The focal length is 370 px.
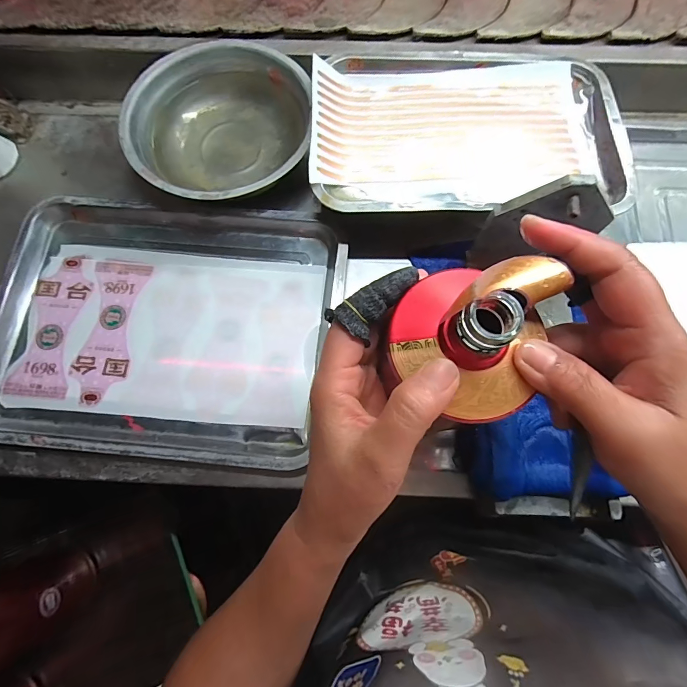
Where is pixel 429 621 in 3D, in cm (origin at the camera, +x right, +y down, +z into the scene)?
(5.9, 19.0, 25.3)

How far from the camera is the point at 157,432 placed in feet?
1.135

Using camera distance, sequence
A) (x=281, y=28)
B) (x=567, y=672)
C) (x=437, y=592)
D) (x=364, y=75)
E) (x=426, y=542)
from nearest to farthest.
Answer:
(x=567, y=672) → (x=437, y=592) → (x=426, y=542) → (x=364, y=75) → (x=281, y=28)

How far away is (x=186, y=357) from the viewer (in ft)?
1.218

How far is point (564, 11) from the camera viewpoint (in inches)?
17.41

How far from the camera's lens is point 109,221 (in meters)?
0.403

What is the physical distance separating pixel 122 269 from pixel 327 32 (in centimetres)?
36.5

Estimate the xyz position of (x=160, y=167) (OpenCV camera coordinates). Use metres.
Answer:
(-0.202, -0.195, 0.409)

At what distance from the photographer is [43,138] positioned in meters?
0.450

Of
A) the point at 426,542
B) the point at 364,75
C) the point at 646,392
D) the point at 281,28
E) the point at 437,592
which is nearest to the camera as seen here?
the point at 646,392

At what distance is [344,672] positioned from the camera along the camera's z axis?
0.225 metres

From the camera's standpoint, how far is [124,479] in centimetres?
33.7

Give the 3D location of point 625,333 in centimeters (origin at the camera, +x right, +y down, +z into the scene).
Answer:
(12.7, -0.4, 16.7)

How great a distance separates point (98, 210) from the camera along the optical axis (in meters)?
0.402

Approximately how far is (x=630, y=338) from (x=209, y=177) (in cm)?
42.6

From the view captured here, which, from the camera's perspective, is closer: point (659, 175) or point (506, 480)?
point (506, 480)

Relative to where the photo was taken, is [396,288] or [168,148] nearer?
[396,288]

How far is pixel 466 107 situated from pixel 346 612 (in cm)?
51.0

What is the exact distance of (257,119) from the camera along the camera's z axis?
441 millimetres

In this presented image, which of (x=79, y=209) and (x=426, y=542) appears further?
(x=79, y=209)

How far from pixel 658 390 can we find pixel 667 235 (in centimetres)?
35.3

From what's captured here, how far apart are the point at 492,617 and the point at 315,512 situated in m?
0.153

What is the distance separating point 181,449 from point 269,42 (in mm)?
456
